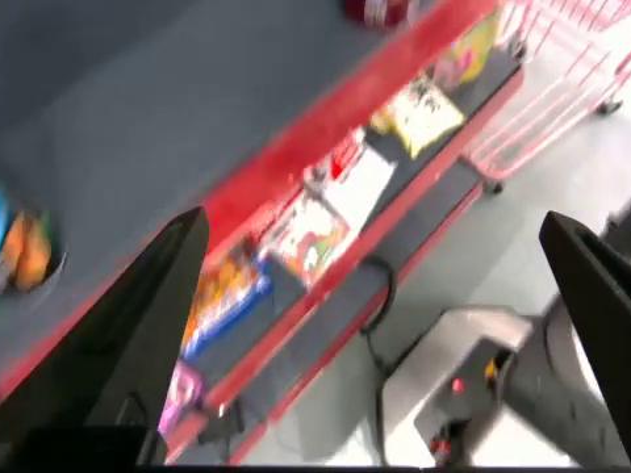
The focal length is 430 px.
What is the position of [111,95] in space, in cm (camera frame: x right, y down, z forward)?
(-15.0, -10.4, 33.1)

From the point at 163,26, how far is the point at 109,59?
0.05 metres

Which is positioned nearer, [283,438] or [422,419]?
[422,419]

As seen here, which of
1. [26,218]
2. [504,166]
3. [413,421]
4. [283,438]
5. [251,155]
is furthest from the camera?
[504,166]

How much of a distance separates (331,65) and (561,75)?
142.1 cm

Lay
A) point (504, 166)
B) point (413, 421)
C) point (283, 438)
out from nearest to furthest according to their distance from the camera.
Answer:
point (413, 421), point (283, 438), point (504, 166)

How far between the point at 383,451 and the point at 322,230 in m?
0.52

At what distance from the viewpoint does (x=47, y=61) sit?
34.7 cm

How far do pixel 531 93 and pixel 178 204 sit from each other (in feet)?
4.68

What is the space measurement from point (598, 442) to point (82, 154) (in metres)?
0.42

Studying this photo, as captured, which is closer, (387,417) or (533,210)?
(387,417)

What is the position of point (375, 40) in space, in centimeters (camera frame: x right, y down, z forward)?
(4.7, -15.3, 33.6)

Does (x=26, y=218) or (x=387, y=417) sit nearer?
(x=26, y=218)

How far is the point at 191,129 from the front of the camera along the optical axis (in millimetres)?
313

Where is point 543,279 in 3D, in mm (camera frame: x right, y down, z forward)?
(665, 125, 1205)

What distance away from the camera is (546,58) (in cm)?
142.6

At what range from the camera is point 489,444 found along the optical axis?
0.30 metres

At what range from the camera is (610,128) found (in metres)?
1.38

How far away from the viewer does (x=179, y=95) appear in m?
0.33

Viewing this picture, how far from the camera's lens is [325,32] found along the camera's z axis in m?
0.34

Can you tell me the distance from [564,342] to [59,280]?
1.215 ft

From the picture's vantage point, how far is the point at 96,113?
0.32 m

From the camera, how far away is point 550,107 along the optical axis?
1.37 m
